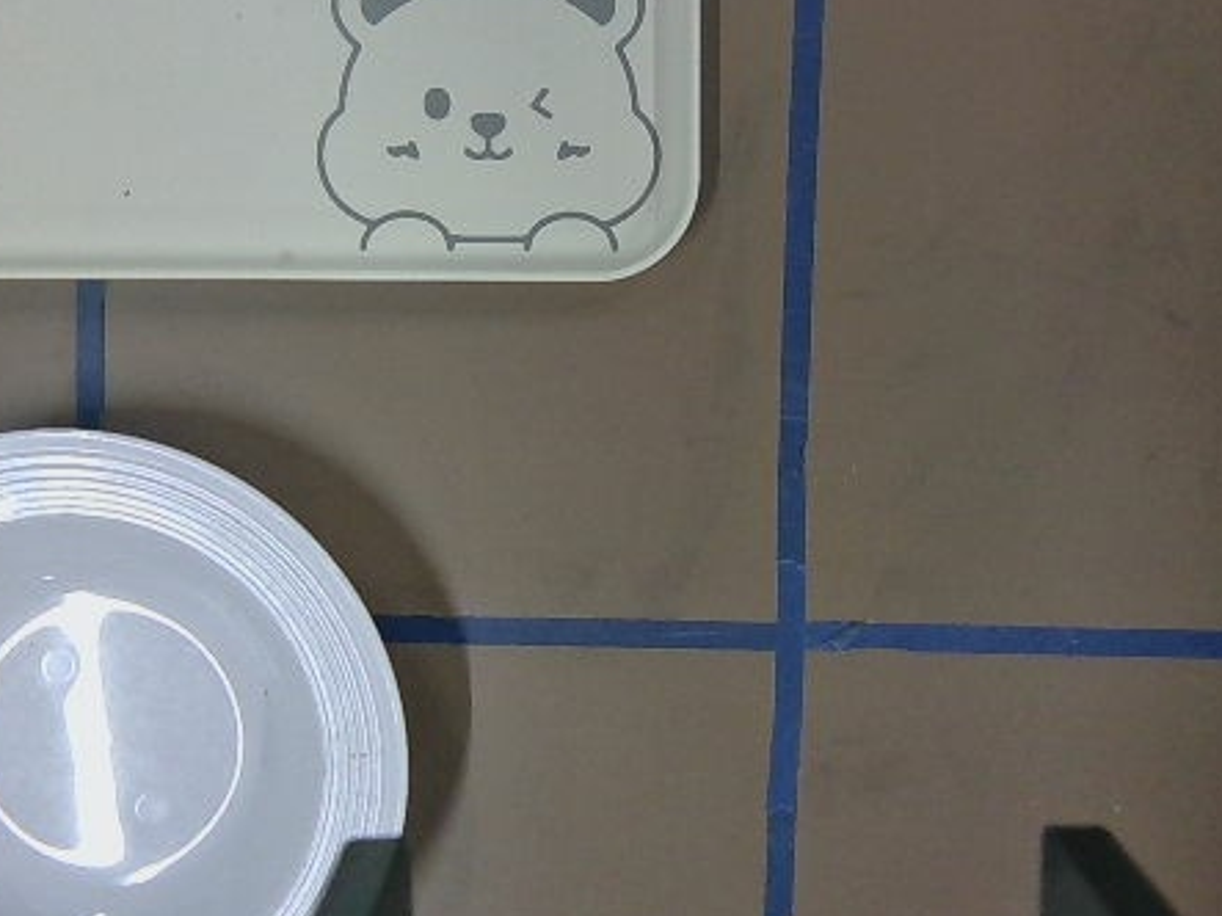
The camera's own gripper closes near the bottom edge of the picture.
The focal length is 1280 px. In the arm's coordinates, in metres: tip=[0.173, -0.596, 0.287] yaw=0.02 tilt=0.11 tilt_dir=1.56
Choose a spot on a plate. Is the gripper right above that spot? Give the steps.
Plate: pixel (73, 721)
Spot straight below the gripper: (662, 584)
Error right in the image: about -0.206 m
Error up in the image: about -0.043 m
Image right, in the arm's axes = (cos(yaw), sin(yaw)) = (cos(0.02), sin(0.02)) = (1.000, 0.020)
Image up, in the arm's axes = (-sin(yaw), cos(yaw)) = (-0.020, 1.000)
Move = error right * image right + error up * image up = -0.206 * (1.000, 0.020) + (-0.043) * (-0.020, 1.000) = (-0.205, -0.047) m
New position = tip + move = (0.173, -0.596) + (-0.205, -0.047) = (-0.032, -0.643) m
Distance to move = sqrt((-0.205)^2 + (-0.047)^2) = 0.210 m
Lined up (within 0.02 m)? 0.210 >= 0.02, so no
